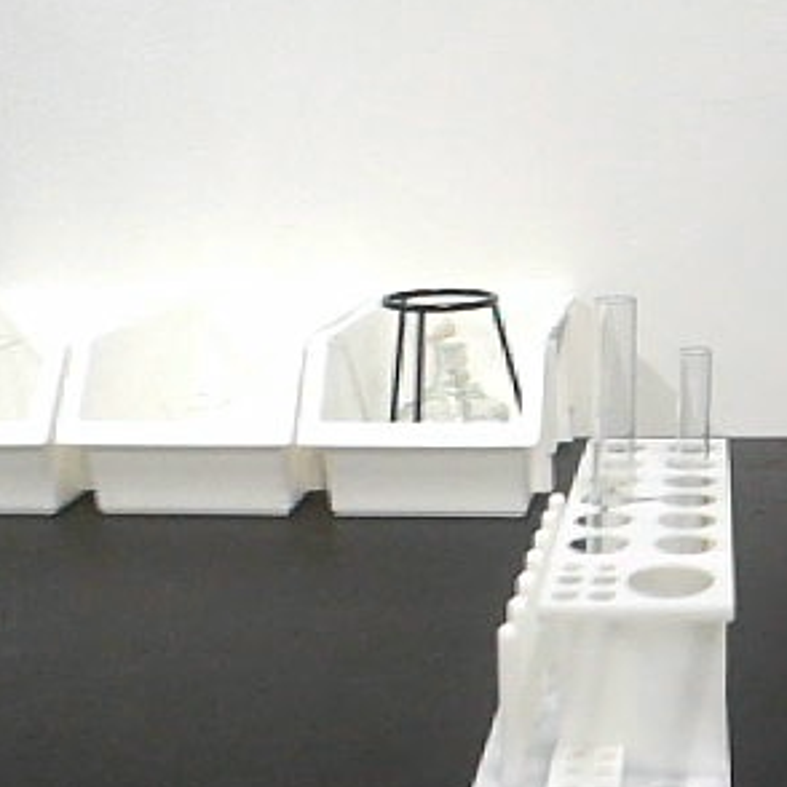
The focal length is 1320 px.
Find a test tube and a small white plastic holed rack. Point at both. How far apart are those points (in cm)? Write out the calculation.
Test tube: at (694, 357), depth ≈ 101.1 cm
Small white plastic holed rack: at (606, 750), depth ≈ 50.1 cm
Difference across the image ≈ 25.1 cm
Depth difference = 101.1 − 50.1 = 51.0 cm
Straight-line distance = √(difference across the image² + depth difference²) = √(25.1² + 51.0²) = 56.8 cm
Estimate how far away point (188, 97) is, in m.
0.996
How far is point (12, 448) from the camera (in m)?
0.859
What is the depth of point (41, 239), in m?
1.045
